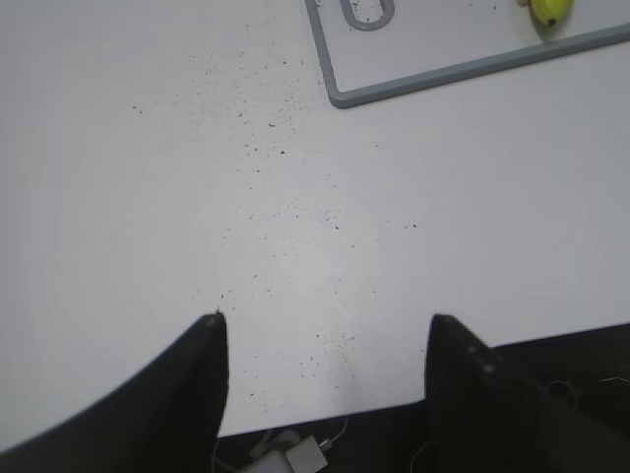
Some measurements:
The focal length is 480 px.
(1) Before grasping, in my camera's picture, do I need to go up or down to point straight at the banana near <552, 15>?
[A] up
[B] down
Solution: [A] up
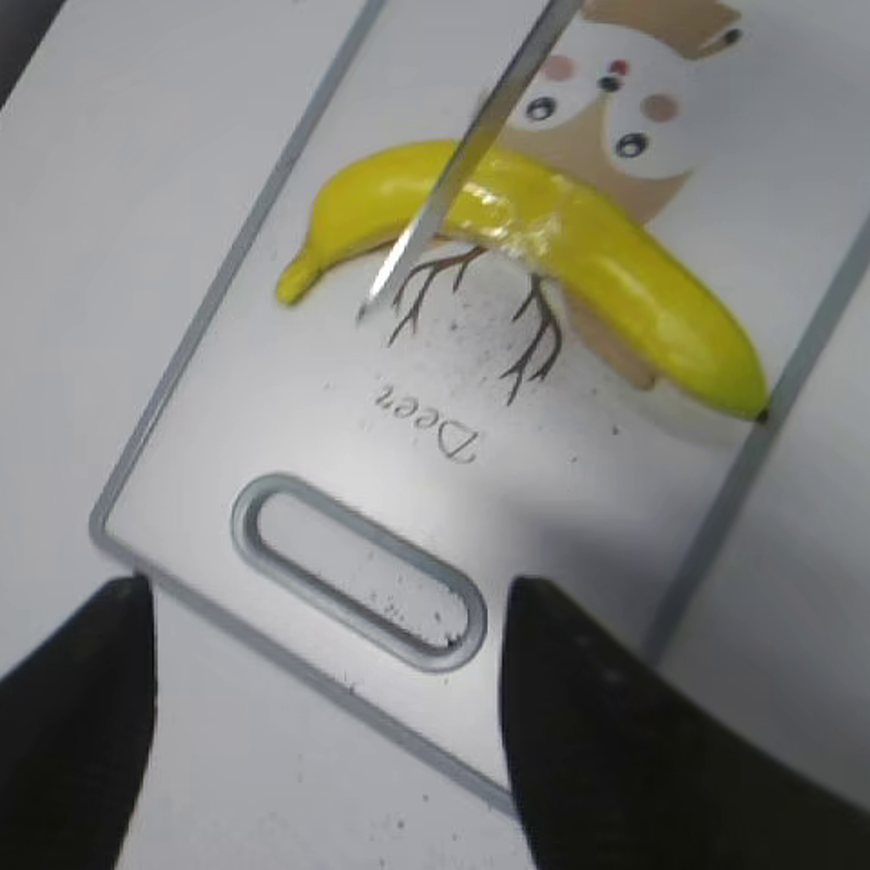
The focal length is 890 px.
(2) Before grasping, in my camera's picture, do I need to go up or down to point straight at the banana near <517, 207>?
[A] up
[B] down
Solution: [A] up
